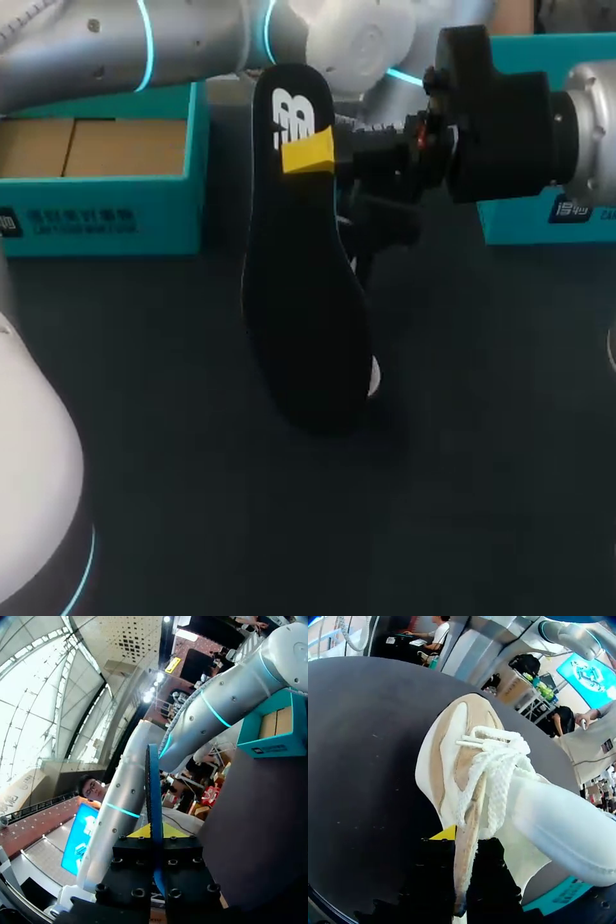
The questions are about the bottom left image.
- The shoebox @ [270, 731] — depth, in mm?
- 490mm.
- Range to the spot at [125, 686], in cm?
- 533.5cm.
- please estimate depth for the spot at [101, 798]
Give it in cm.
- 96.7cm.
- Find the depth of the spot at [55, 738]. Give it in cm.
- 404.6cm.
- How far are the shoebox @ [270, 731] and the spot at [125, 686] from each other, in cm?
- 639.1cm.
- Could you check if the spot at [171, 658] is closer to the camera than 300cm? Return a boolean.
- False
